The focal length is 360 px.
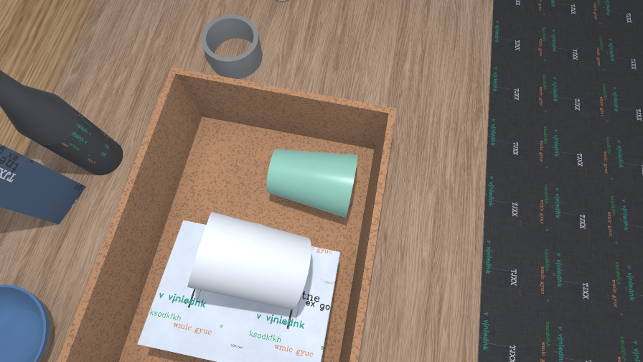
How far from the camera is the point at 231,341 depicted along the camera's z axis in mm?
414

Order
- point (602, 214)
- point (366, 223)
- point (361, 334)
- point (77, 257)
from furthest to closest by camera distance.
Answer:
point (602, 214)
point (77, 257)
point (366, 223)
point (361, 334)

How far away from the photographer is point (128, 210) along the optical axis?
42.6 cm

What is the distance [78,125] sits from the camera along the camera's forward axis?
0.457 m

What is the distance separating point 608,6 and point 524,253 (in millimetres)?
1109

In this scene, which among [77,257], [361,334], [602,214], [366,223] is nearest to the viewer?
[361,334]

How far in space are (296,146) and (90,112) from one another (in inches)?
13.38

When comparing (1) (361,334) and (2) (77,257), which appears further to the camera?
(2) (77,257)

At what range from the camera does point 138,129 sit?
1.897 ft

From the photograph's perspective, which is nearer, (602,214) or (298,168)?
(298,168)

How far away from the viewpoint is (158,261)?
51.2 centimetres

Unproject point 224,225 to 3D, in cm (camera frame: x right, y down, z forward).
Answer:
(-9.9, 4.6, 36.8)

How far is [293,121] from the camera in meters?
0.537

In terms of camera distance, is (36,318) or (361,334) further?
(36,318)

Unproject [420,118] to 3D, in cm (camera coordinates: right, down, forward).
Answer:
(16.4, -10.3, 59.4)

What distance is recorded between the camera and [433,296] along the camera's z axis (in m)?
0.507

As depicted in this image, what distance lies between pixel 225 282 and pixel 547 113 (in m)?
1.350

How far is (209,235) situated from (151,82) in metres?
0.377

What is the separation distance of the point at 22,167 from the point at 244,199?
270 mm

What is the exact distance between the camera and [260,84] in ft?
1.543

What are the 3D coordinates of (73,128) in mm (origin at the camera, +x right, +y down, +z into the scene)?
(-309, -65, 450)

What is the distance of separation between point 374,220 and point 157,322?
0.278m

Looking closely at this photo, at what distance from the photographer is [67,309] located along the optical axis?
49.3cm
